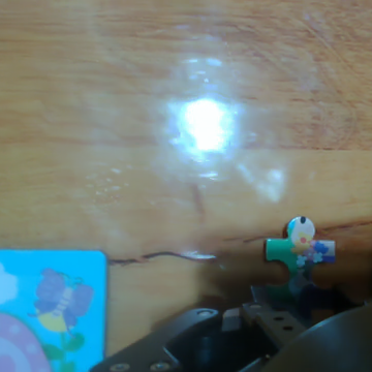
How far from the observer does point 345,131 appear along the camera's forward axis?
0.739ft

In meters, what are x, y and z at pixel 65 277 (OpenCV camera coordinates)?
(-0.057, 0.044, 0.228)

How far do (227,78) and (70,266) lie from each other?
0.118 metres

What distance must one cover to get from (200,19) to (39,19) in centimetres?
7.7

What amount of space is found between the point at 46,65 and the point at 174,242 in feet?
0.347

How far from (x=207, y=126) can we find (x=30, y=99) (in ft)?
0.283

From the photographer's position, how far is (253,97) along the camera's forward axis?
0.228 m

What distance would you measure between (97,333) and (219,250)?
0.070 metres

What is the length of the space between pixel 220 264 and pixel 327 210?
0.193ft

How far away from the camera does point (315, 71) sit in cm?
22.6

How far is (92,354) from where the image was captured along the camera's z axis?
22.6 centimetres

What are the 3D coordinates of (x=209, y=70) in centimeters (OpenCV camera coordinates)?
(1.1, -5.6, 22.9)

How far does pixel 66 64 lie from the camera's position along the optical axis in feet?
0.762

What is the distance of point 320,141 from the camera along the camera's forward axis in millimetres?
226

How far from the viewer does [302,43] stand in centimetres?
22.7

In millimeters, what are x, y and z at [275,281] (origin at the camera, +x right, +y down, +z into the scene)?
(44, 47, 227)

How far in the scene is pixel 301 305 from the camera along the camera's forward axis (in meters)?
0.225

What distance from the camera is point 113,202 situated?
9.10 inches
